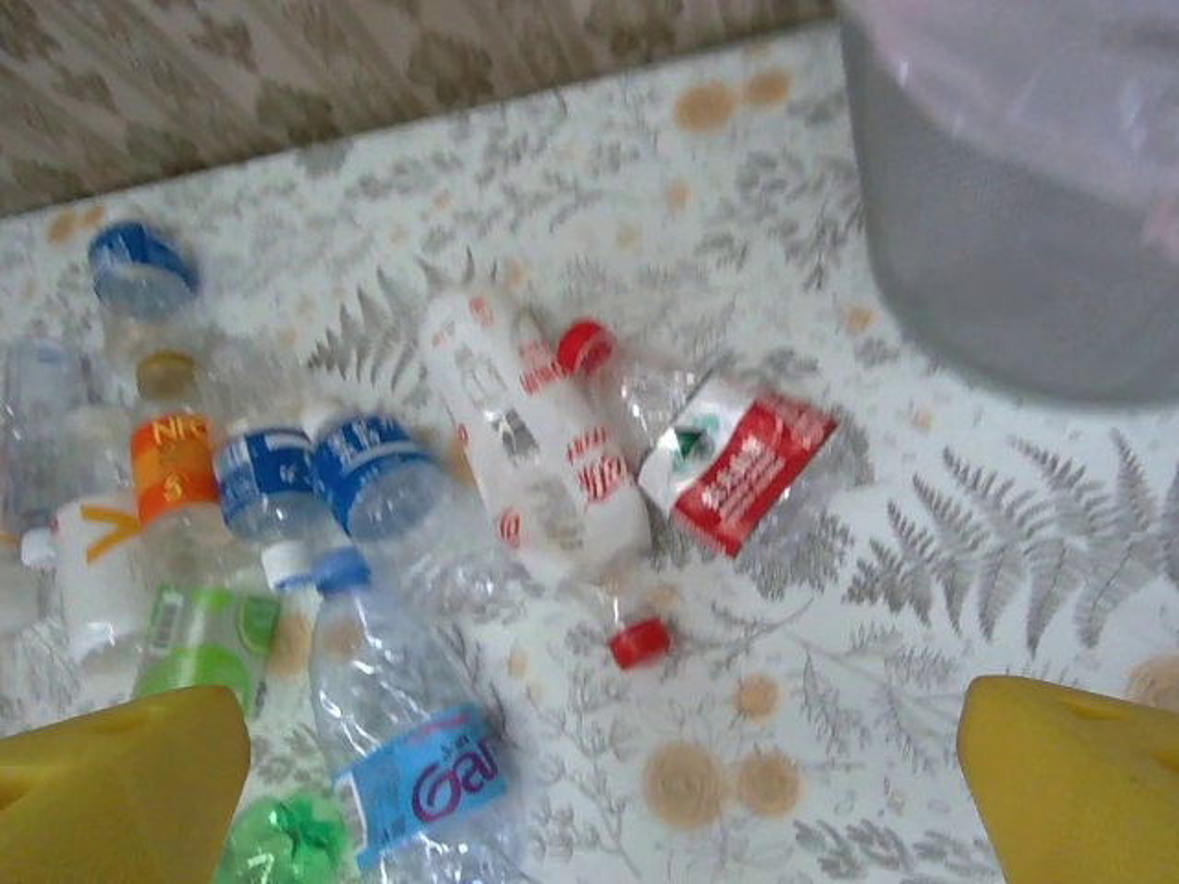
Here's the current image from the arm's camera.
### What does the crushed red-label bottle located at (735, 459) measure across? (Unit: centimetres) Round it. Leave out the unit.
6

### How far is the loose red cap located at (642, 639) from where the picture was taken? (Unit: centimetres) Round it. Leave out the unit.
35

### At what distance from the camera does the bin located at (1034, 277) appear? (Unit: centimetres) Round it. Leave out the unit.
26

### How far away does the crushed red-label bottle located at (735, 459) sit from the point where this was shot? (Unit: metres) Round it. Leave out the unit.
0.35

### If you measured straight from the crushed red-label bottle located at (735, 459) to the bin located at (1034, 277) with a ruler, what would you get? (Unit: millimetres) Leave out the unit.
145

